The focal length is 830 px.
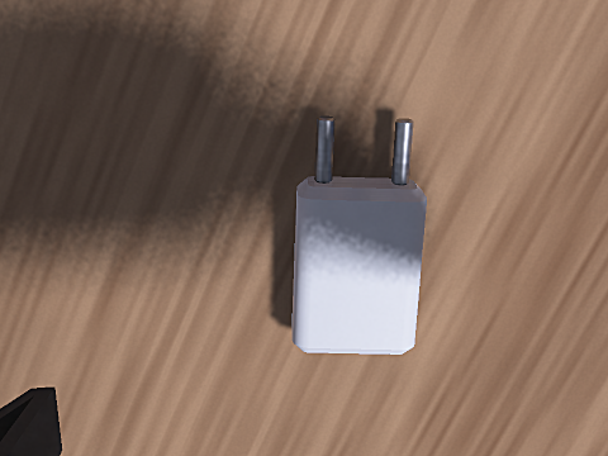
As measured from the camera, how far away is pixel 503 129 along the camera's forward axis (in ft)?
0.686

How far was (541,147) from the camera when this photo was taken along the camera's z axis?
211 mm

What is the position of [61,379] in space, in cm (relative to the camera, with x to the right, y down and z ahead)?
(-6.7, 4.2, 22.6)

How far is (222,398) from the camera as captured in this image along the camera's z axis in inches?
9.05

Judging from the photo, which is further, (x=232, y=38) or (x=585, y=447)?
(x=585, y=447)

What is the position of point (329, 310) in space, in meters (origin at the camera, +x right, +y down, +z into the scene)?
(0.006, 0.021, 0.206)

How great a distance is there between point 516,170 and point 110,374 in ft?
0.398

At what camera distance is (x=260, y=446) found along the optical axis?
9.26 inches

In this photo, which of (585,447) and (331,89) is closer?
(331,89)

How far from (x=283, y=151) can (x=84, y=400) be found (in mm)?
90

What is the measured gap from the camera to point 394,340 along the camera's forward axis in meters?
0.209

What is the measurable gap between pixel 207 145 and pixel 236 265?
0.033 metres

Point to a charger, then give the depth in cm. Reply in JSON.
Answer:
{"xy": [357, 253], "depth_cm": 20.2}

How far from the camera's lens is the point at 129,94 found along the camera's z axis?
203 millimetres

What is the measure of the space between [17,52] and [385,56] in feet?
0.294

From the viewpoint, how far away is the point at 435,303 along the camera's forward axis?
0.223m

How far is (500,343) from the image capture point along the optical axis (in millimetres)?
228
